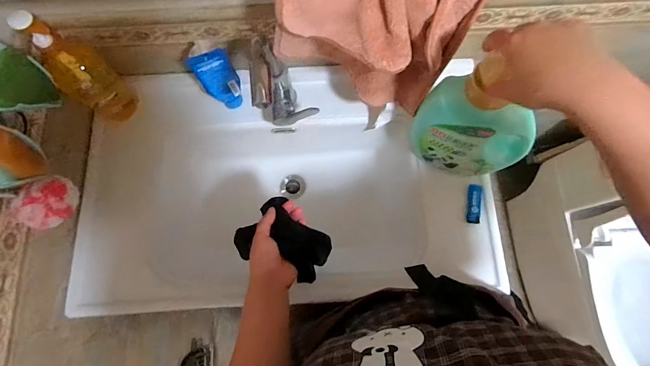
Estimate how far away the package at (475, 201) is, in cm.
64.3
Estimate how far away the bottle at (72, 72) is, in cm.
59.8
